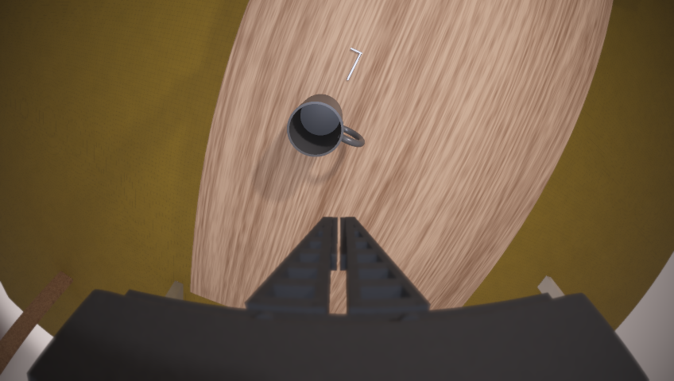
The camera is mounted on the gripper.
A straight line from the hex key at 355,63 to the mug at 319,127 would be 11.7 centimeters long.
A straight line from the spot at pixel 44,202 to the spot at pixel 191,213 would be 151.1 centimeters long.
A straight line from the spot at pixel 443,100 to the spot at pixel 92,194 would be 190.9 centimeters long.
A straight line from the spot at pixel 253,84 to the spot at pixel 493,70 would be 40.0 centimeters long.
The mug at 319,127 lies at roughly 43.8 centimeters from the camera.
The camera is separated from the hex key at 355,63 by 39.6 centimeters.
